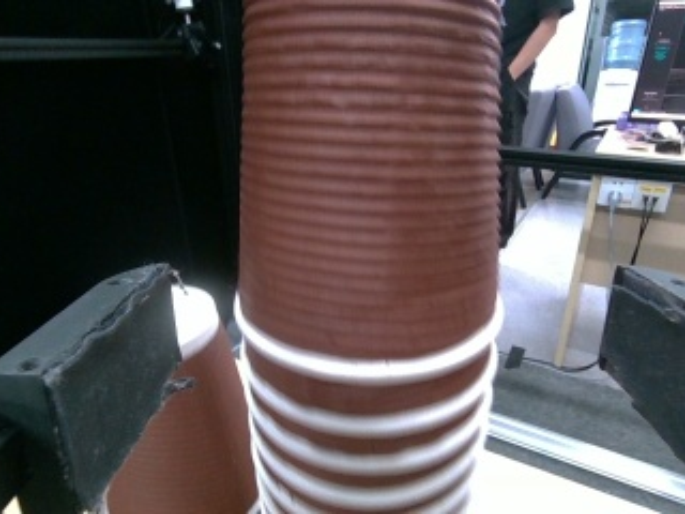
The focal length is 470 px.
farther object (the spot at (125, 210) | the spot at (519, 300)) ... the spot at (519, 300)
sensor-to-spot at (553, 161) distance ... 1007 millimeters
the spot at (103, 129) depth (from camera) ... 1111 millimeters
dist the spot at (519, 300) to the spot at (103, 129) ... 1770 millimeters
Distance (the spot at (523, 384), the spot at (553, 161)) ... 879 millimeters
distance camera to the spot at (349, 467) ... 134 millimeters
